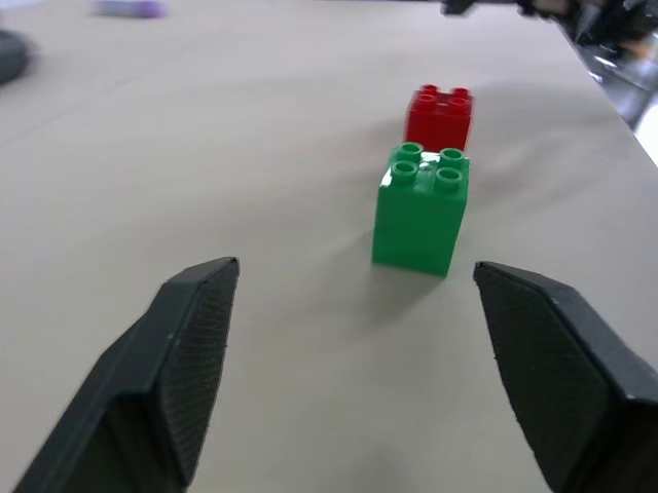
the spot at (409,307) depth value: 14.5 centimetres
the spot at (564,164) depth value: 21.8 centimetres
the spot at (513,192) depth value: 19.9 centimetres
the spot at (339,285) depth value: 15.5 centimetres
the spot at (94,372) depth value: 6.1 centimetres
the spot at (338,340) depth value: 13.3 centimetres
